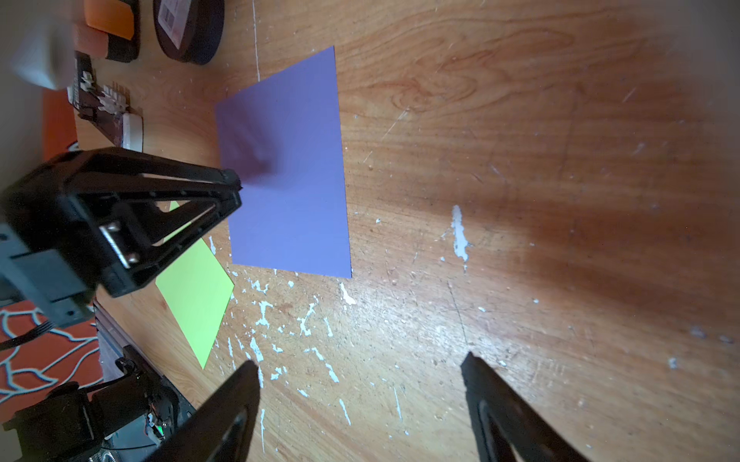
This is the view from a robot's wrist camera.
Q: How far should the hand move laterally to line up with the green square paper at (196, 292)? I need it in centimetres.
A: Roughly 20.4 centimetres to the left for the green square paper at (196, 292).
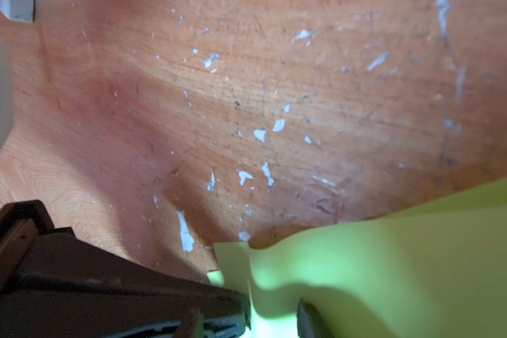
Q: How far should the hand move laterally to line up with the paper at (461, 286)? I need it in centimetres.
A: Roughly 5.1 centimetres to the right for the paper at (461, 286).
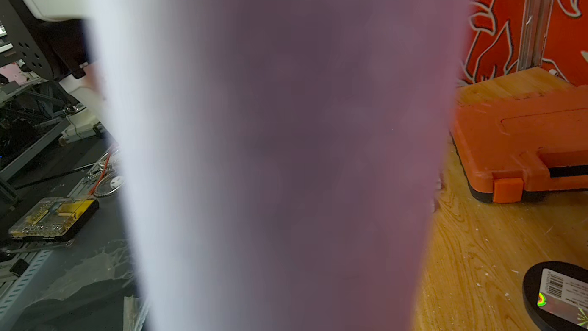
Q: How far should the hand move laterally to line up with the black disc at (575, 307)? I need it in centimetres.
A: Roughly 28.8 centimetres to the right for the black disc at (575, 307).
